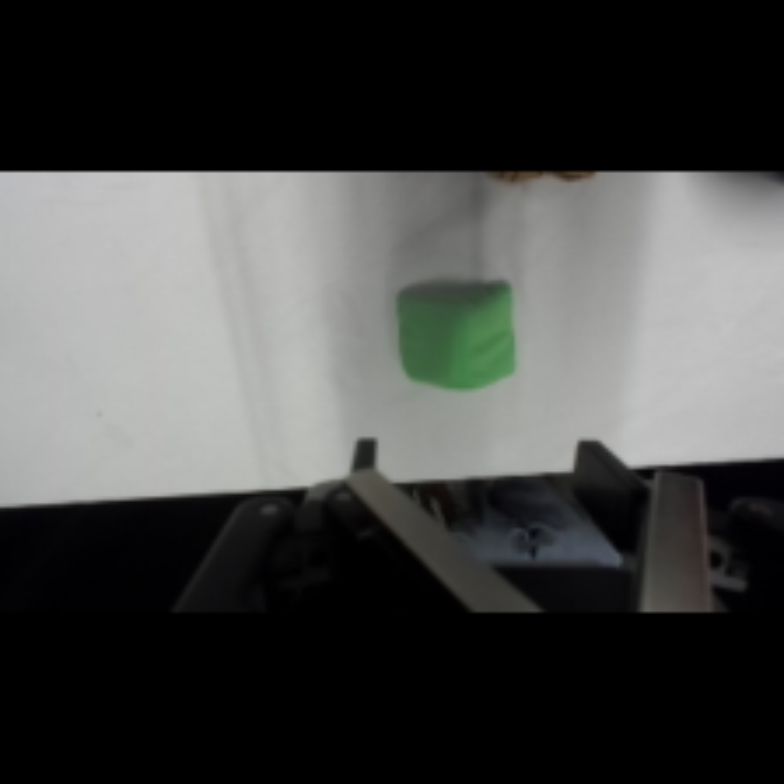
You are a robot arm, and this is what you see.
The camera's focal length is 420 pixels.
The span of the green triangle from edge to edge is 100mm.
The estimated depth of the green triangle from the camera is 338mm.
